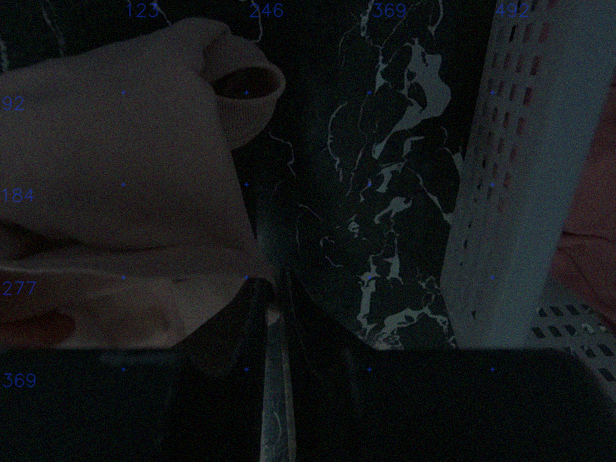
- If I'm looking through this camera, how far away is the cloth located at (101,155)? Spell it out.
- fourteen centimetres
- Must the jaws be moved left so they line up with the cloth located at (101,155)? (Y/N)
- Y
